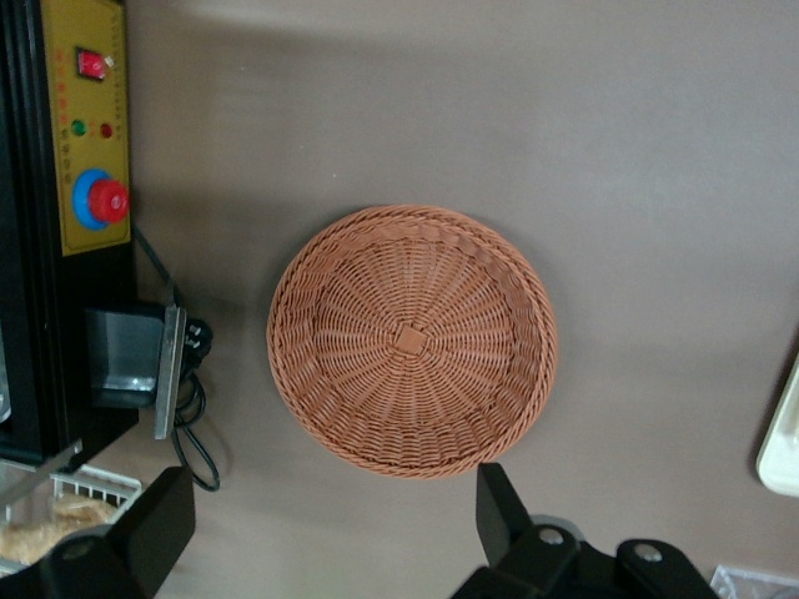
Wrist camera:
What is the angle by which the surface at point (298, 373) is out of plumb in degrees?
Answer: 33
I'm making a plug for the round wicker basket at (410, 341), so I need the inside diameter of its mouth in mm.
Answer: 274
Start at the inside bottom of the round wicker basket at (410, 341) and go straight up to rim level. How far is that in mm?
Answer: 45
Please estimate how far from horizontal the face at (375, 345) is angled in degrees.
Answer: 2
